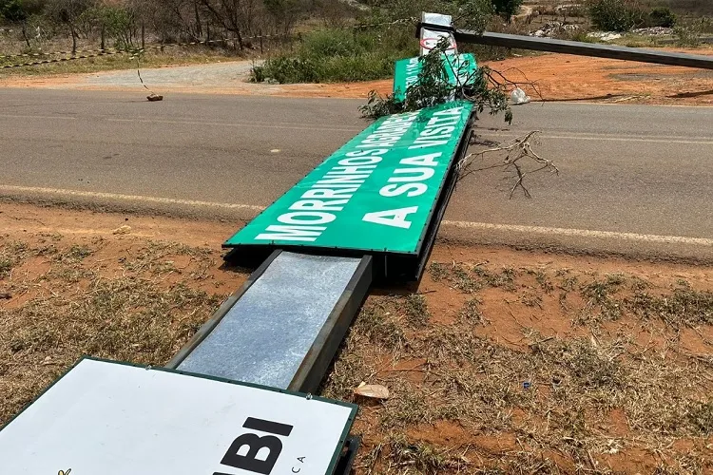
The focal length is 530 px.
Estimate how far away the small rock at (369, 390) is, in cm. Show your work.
Edge pixels: (353, 389), (389, 395)
True size ≈ 20.7 cm
Size in the image = √((389 - 353)² + (395 - 389)²) = 36 px
Distance = focal length · true size / size in the image = 530 · 20.7 / 36 = 304.8 cm
